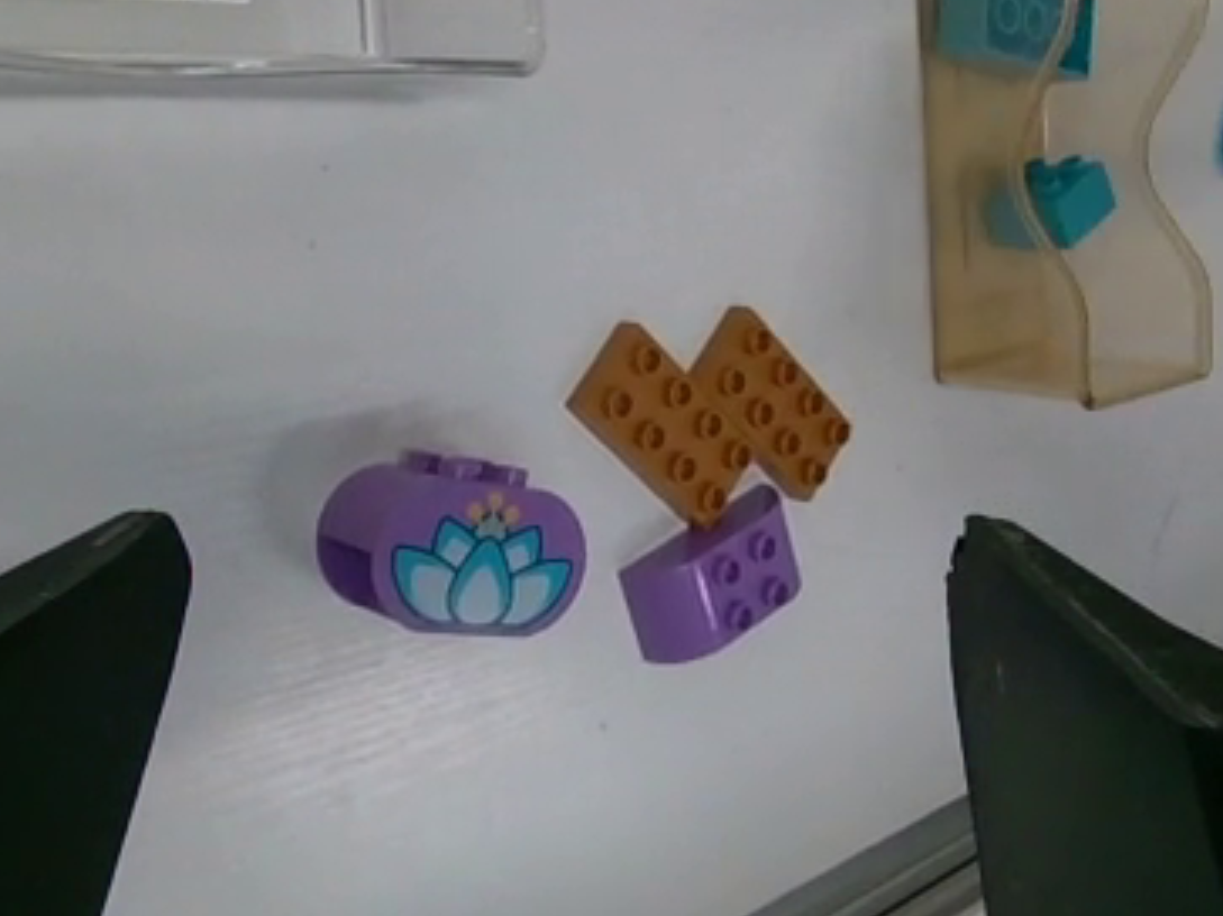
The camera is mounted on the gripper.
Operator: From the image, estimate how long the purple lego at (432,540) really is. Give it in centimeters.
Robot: 6.8 cm
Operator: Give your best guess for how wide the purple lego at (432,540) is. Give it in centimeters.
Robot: 4.3 cm
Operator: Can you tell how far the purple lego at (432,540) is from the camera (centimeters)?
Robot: 32.1 cm
